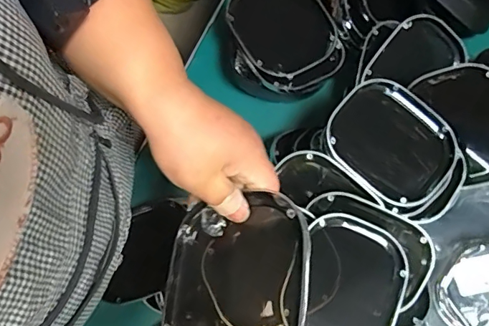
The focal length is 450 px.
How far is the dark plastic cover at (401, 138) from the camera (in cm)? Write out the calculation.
Edges: (342, 99), (442, 185)
True size ~ 15.1 cm
Size in the image = sqrt((442 - 342)**2 + (185 - 99)**2) = 132 px
Depth = focal length * true size / size in the image = 450 * 15.1 / 132 = 51.5 cm
